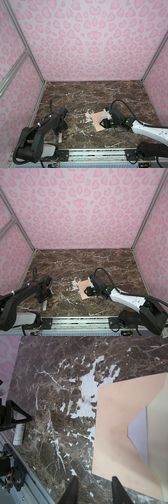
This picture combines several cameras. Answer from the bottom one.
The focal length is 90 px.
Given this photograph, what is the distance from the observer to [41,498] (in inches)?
10.36

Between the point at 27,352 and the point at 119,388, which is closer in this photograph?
the point at 119,388

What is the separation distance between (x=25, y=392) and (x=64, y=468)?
0.319 metres

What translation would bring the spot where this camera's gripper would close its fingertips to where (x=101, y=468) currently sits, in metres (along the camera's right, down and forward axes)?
(0.022, 0.032, 0.075)

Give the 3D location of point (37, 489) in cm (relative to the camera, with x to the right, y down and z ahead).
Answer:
(-12.7, 18.2, 27.8)

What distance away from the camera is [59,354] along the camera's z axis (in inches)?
11.08

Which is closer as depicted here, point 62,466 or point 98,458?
point 98,458

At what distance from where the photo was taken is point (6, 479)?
0.351m

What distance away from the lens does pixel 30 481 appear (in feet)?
0.991

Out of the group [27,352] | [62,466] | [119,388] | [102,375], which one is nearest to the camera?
[119,388]

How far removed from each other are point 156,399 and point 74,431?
0.165m

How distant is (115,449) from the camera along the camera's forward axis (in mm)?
155

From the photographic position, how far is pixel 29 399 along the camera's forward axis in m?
0.364

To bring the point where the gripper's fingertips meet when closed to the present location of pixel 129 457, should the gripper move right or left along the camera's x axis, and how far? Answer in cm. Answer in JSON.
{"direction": "right", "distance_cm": 6.2}

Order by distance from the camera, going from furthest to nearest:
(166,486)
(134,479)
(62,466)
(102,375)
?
(62,466)
(102,375)
(134,479)
(166,486)

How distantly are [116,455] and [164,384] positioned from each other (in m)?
0.123

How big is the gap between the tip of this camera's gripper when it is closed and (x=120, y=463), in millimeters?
76

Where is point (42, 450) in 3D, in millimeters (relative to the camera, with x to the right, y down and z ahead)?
(-116, 81, 284)

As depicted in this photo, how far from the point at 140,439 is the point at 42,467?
0.262 metres

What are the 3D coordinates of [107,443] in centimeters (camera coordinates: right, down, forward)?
(4.3, 4.0, 16.5)

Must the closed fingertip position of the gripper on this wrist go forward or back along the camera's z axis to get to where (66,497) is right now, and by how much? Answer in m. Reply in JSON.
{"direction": "back", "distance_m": 0.027}

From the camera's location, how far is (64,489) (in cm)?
21.8

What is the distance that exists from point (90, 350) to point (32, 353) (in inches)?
11.47

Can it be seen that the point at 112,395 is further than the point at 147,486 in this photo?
Yes

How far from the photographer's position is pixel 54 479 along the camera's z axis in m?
0.242

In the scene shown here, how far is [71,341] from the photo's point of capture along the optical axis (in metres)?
0.256

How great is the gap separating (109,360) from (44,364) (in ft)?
0.778
